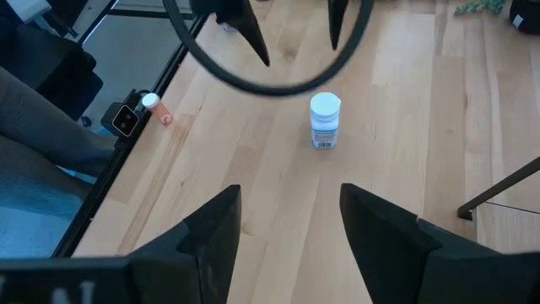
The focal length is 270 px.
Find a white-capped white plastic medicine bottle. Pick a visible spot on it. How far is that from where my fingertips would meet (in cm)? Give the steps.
Where the fingertips would meet: pixel (294, 196), depth ≈ 10.9 cm
White-capped white plastic medicine bottle: pixel (325, 100), depth ≈ 36.5 cm
Forward = object depth − fingertip depth = 36.5 − 10.9 = 25.6 cm
Right of the fingertips ≈ 6.6 cm
Down from the fingertips ≈ -8.4 cm
Total distance = √(forward² + right² + down²) = √(25.6² + 6.6² + (-8.4)²) = 27.7 cm
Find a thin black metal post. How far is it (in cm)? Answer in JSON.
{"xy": [529, 169], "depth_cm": 22.7}
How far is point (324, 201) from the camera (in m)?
0.385
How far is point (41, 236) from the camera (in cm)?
132.0
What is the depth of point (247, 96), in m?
0.498
